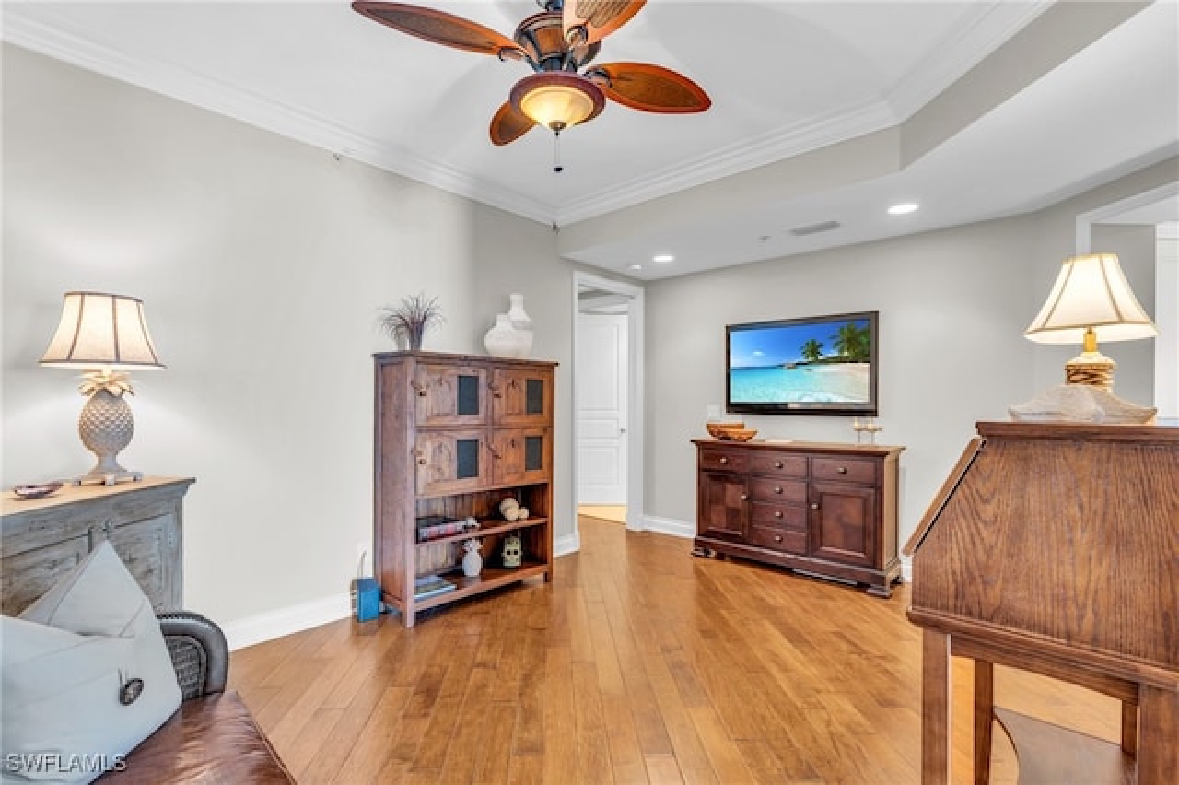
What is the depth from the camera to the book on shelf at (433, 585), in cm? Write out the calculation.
Edge pixels: (415, 595), (455, 584)
Actual size parallel to the image plane ~ 24.4 cm
Size in pixels = sqrt((455 - 415)**2 + (595 - 584)**2) = 41 px
Focal length ~ 550 px
Distance = focal length * actual size / size in pixels = 550 * 24.4 / 41 = 327.3 cm
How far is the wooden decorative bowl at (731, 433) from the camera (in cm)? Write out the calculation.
Edge pixels: (706, 431), (757, 431)
Actual size parallel to the image plane ~ 38.4 cm
Size in pixels = 757 - 706 = 51 px
Distance = focal length * actual size / size in pixels = 550 * 38.4 / 51 = 414.1 cm
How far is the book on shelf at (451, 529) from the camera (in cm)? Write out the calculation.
Edge pixels: (416, 531), (477, 520)
Actual size parallel to the image plane ~ 37.2 cm
Size in pixels = sqrt((477 - 416)**2 + (531 - 520)**2) = 62 px
Distance = focal length * actual size / size in pixels = 550 * 37.2 / 62 = 330.0 cm
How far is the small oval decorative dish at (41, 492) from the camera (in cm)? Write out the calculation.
Edge pixels: (13, 492), (63, 486)
Actual size parallel to the image plane ~ 17.2 cm
Size in pixels = sqrt((63 - 13)**2 + (492 - 486)**2) = 50 px
Distance = focal length * actual size / size in pixels = 550 * 17.2 / 50 = 189.2 cm
